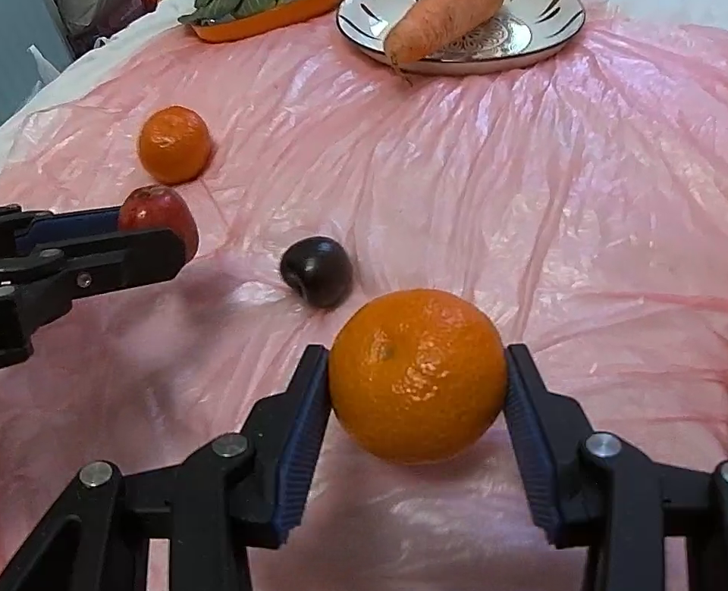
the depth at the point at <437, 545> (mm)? 123 millimeters.
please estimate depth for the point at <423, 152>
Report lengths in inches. 8.7 inches.
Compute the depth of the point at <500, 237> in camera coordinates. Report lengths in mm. 182 millimeters.
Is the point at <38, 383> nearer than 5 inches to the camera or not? No.
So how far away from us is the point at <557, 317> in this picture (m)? 0.158 meters.
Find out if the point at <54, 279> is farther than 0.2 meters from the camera No.
